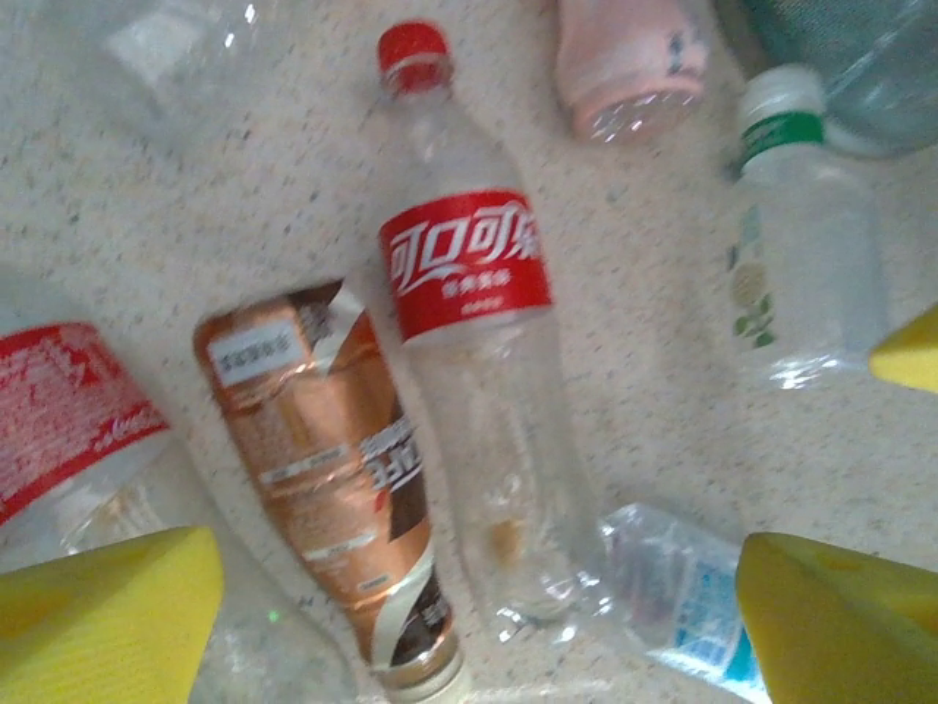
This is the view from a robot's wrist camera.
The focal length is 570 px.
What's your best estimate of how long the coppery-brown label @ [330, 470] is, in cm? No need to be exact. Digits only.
14
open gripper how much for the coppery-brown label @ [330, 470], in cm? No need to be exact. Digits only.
5
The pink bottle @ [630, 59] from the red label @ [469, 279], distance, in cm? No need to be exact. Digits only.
13
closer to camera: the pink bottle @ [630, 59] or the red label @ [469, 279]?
red label
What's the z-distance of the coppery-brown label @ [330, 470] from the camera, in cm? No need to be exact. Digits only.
18
